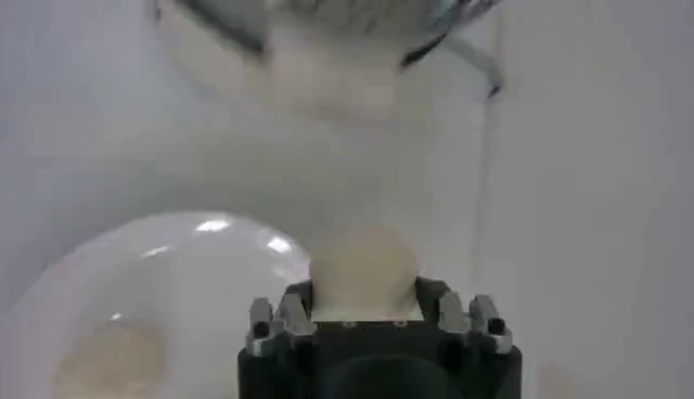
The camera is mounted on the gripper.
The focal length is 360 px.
Q: I need to know if the plate @ (x=163, y=287) is closer than 60 cm to the camera. Format: JSON
A: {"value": true}
Q: Find the distance between the spot at (x=54, y=60) and the camera. [centimetres] Format: JSON
A: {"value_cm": 28.3}
Q: What's the as-the-crow-flies distance from the spot at (x=667, y=20) to the spot at (x=54, y=60)? [centimetres] Format: JSON
A: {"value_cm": 70.1}
Q: I'm trying to figure out if the spot at (x=667, y=20) or the spot at (x=150, y=24) is closer to the camera. Which? Format: JSON
A: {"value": "spot at (x=150, y=24)"}
Q: Depth reading at the spot at (x=648, y=106)? [centimetres] Format: JSON
A: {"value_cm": 45.8}
Q: Range to the spot at (x=66, y=31)? [centimetres] Format: JSON
A: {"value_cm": 28.6}
Q: Using depth, how far is the plate @ (x=163, y=287) from the spot at (x=66, y=31)? [centimetres] Format: JSON
A: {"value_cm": 22.4}
Q: Depth comparison between the spot at (x=372, y=132) and the spot at (x=179, y=74): which is farther? Format: JSON
A: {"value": "spot at (x=372, y=132)"}
